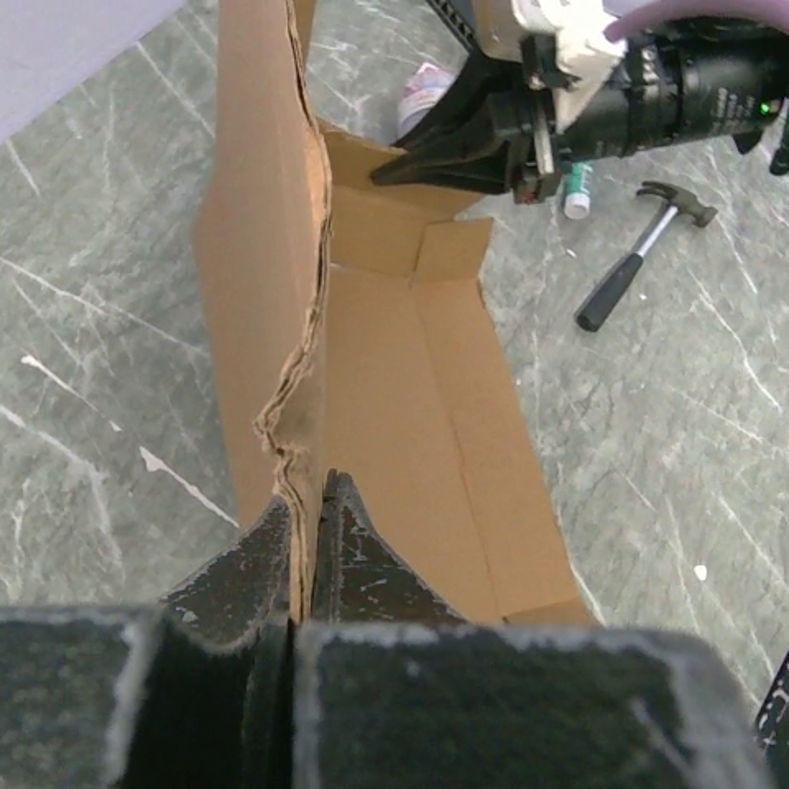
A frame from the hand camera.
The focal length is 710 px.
Please report the left/right offset of the cardboard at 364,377 from the gripper. Answer in centimeters.
Answer: 1.0 cm right.
How far is the cardboard in front of your fingers, counting only the gripper's forward direction (centimeters)?
Answer: About 21.5 cm.
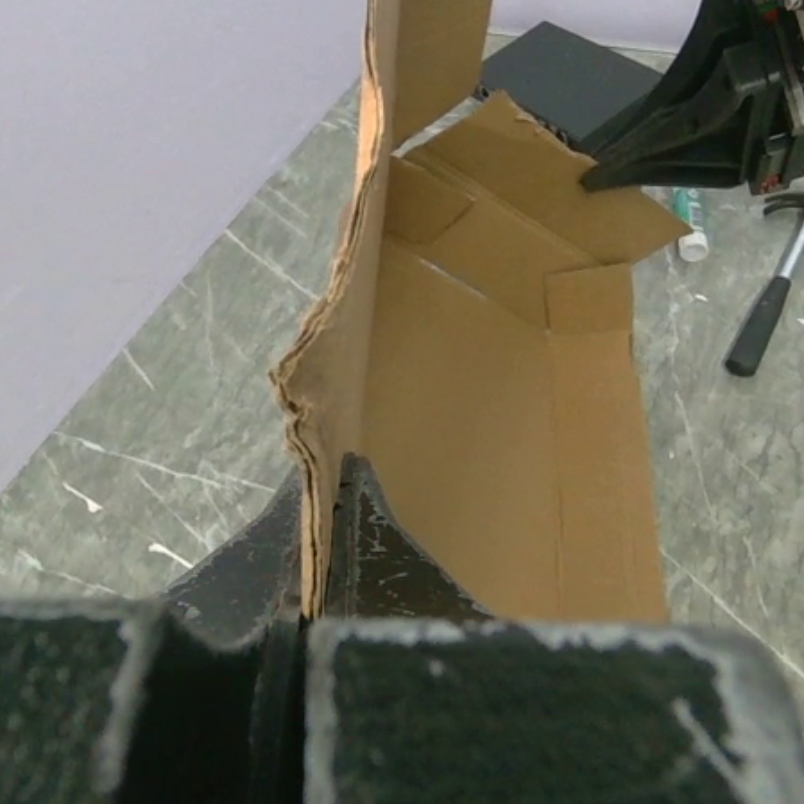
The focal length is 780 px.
Please report the left/right offset of the box at 455,373 from the gripper. Answer in centimeters.
Answer: 5.4 cm right.
How far is the box at 455,373 in front of your fingers, counting only the gripper's forward direction (centimeters)?
Answer: About 21.3 cm.
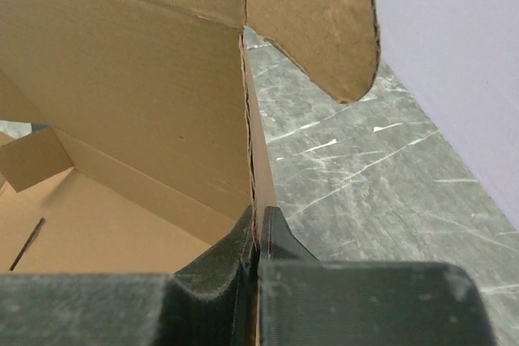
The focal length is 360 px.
Please report the left/right offset of the box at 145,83 from the gripper. Answer in centimeters.
Answer: 5.5 cm left.
How far is the box in front of your fingers, counting only the gripper's forward direction (centimeters)?
Answer: About 5.2 cm.
